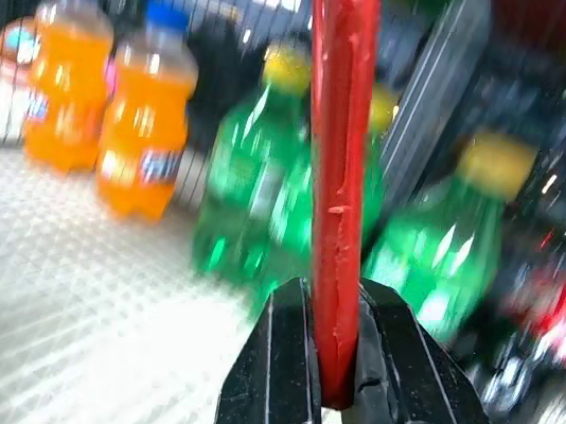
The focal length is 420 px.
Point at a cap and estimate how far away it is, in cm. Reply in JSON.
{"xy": [285, 66], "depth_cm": 24.0}
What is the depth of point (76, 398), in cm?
18.3
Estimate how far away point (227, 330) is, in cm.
26.3
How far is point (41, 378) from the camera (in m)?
0.18
